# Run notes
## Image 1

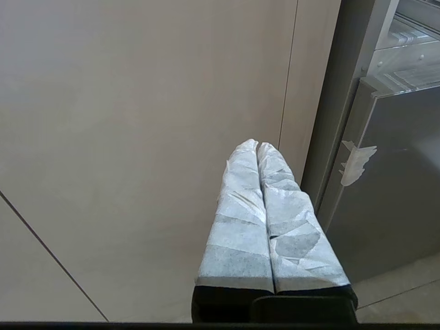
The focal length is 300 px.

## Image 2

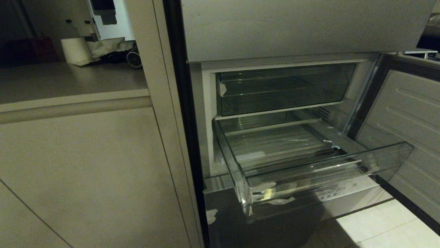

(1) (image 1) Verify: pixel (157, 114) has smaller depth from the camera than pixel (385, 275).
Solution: yes
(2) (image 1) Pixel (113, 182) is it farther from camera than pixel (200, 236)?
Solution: no
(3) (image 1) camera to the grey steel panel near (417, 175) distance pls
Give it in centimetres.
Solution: The distance from the camera to the grey steel panel near (417, 175) comes out to 59.8 centimetres.
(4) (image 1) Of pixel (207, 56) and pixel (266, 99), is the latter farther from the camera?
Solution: yes
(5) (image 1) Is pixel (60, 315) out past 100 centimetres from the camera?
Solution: no
